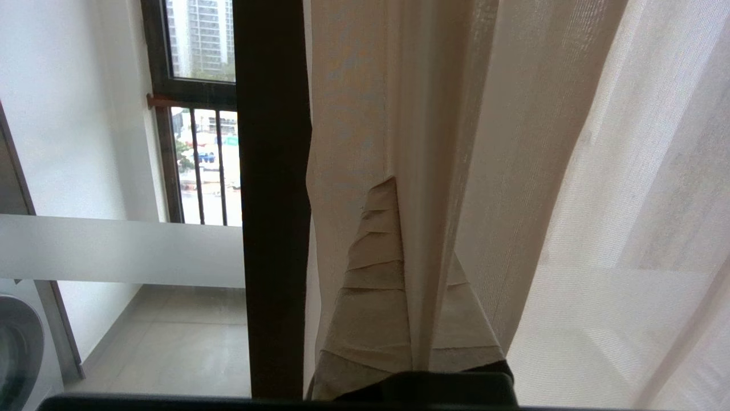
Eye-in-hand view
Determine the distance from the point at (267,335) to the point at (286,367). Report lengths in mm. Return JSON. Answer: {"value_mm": 48}
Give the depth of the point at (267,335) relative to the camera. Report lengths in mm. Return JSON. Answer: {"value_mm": 347}
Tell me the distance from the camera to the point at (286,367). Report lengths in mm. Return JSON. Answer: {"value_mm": 370}
